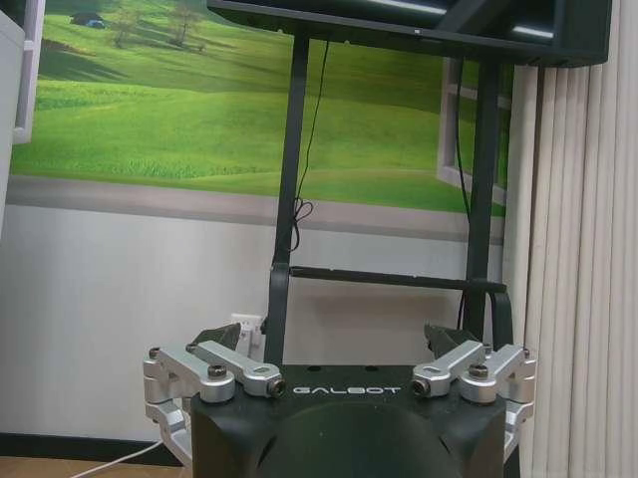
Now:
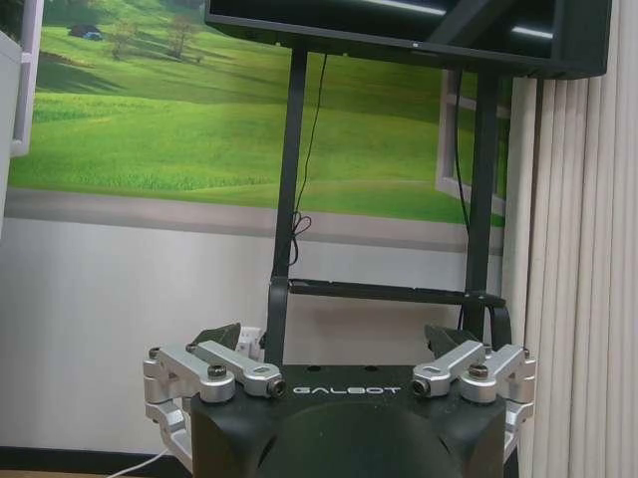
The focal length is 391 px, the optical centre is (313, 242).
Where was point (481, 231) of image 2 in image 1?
[482, 220]
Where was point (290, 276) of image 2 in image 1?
[291, 263]
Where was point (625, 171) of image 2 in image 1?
[626, 160]
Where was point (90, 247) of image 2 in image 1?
[91, 234]
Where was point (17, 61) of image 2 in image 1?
[20, 46]
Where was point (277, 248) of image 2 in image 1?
[278, 235]
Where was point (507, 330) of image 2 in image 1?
[509, 318]
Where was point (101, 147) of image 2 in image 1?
[103, 135]
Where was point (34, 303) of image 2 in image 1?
[35, 290]
